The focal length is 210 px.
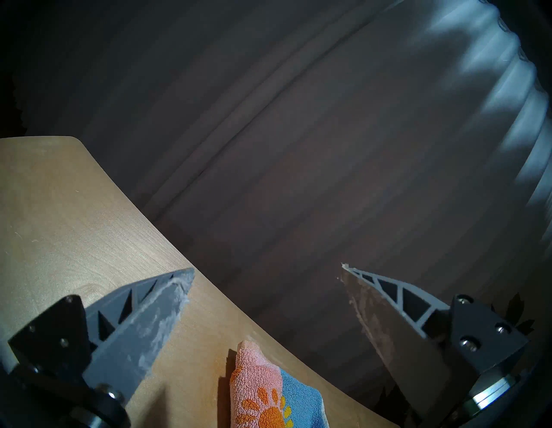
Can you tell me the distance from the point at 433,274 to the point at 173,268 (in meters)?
1.120

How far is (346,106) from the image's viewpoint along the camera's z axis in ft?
2.593

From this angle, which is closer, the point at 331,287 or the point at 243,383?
the point at 243,383

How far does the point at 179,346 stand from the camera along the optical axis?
0.243m

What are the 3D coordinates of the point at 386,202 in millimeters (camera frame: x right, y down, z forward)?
(484, -46, 858)

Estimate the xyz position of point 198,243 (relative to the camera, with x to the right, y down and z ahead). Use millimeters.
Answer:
(-335, 138, 940)

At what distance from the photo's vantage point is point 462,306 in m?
0.057

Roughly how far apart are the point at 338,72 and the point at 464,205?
0.819 meters

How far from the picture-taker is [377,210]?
867 mm

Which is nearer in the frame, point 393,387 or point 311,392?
point 311,392

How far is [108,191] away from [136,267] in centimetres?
15.1

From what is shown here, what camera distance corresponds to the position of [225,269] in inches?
37.99

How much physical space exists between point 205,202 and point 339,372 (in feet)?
3.827

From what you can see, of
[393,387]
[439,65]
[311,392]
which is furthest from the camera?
[393,387]

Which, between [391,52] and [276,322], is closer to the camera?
[391,52]

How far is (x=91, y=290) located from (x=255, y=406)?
219mm

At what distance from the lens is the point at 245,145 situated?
0.835 meters

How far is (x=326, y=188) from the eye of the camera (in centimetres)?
85.9

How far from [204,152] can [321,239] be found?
0.615 m

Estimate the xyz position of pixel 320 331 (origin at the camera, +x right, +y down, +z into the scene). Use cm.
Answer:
(24.1, 60.0, 101.2)

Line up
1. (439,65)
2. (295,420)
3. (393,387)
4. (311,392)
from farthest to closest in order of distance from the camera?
(393,387) > (439,65) > (311,392) > (295,420)

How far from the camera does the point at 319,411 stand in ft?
0.841

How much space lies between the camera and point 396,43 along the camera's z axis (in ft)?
2.370
